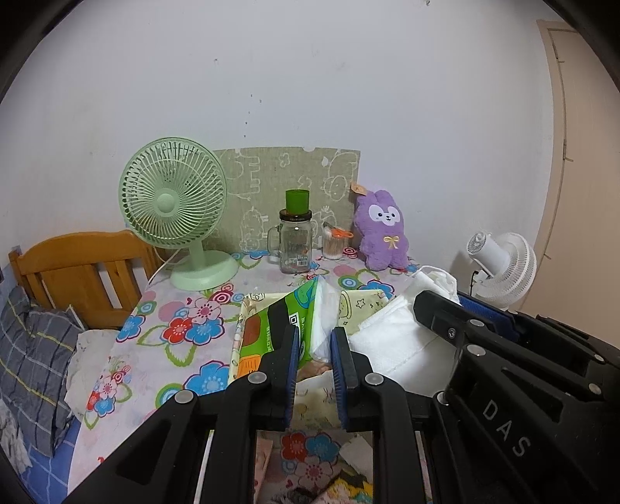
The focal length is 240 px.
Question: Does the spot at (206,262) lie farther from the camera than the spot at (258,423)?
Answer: Yes.

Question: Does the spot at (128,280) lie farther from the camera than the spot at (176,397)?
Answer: Yes.

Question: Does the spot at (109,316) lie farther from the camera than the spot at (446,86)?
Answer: Yes.

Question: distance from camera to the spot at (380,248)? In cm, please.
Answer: 56.5 centimeters.

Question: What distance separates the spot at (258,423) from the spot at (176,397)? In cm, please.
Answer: 2.9 centimeters.

